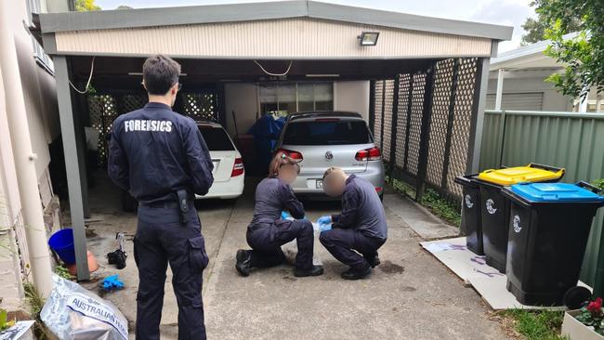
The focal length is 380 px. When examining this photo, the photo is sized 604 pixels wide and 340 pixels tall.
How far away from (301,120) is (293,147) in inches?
19.7

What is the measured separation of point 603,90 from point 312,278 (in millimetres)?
3179

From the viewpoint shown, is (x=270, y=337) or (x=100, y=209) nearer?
(x=270, y=337)

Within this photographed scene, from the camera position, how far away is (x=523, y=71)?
11.3m

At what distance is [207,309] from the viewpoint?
3309 millimetres

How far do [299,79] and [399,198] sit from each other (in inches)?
152

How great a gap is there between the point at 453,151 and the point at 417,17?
2.76 metres

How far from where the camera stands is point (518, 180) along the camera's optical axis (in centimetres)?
348

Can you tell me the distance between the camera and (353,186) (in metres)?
3.65

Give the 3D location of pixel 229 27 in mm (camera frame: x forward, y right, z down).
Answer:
(3656, -697, -1380)

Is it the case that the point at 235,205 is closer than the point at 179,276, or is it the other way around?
the point at 179,276

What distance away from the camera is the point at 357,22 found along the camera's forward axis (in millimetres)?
3883

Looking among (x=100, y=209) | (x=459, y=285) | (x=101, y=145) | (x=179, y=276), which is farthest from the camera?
(x=101, y=145)

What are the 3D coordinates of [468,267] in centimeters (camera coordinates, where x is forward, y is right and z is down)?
(400, 176, 103)

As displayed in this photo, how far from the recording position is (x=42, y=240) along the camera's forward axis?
9.32ft

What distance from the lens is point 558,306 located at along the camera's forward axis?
10.4 ft

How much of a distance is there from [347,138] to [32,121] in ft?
13.4

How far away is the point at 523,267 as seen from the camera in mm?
3115

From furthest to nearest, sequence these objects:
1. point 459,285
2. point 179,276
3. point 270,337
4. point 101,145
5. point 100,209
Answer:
point 101,145 → point 100,209 → point 459,285 → point 270,337 → point 179,276

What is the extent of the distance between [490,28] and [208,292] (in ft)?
13.6

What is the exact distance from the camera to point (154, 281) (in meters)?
2.46

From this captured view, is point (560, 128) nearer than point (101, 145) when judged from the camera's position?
Yes

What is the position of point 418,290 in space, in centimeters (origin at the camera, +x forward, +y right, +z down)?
(363, 112, 116)
